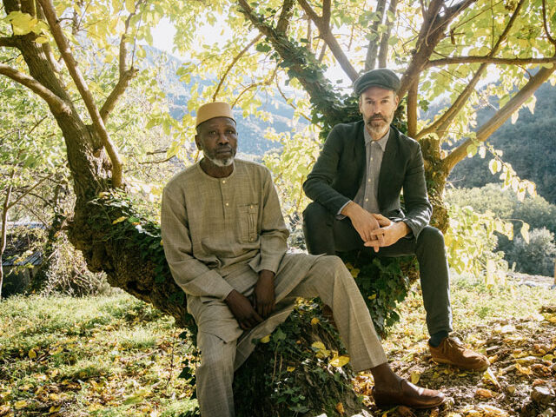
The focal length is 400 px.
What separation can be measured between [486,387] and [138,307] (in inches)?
289

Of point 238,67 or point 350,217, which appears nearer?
point 350,217

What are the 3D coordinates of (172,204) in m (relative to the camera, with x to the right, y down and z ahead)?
(-0.66, -0.02, 2.56)

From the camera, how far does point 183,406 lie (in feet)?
10.6

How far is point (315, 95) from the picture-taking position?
4.03 m

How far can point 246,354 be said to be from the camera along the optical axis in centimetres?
227

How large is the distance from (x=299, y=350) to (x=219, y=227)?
3.04ft

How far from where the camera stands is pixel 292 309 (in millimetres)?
2504

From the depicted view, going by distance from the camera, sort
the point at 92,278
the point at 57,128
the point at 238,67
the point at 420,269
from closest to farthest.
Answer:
1. the point at 420,269
2. the point at 238,67
3. the point at 57,128
4. the point at 92,278

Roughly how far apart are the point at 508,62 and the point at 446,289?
6.18 feet

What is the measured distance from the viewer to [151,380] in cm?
439

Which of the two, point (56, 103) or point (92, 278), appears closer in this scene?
point (56, 103)

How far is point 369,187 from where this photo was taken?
302cm

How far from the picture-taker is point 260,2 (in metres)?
4.53

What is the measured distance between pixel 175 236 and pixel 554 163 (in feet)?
171

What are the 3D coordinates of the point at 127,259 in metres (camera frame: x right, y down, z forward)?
(-1.32, 0.45, 3.58)

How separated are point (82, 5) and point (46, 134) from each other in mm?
4287

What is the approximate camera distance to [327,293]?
7.60 feet

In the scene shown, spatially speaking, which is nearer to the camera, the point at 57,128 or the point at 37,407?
the point at 37,407

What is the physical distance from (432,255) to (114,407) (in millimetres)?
2947

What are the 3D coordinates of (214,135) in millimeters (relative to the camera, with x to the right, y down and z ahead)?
(-412, -473, 2612)

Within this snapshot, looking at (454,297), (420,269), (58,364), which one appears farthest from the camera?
(454,297)

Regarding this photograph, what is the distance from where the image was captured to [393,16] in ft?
15.7
